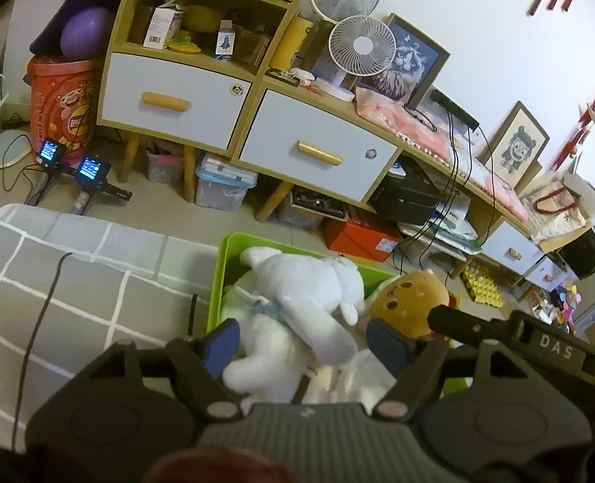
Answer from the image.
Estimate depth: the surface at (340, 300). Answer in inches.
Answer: Estimated at 8.0 inches.
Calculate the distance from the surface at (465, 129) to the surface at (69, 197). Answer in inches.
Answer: Approximately 52.2 inches.
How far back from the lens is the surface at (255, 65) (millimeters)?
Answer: About 614 millimeters from the camera.
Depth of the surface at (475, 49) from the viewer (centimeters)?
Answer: It's 71.2 centimeters away.
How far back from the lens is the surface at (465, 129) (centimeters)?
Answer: Looks like 89.6 centimeters.
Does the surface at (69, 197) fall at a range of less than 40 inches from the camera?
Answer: yes
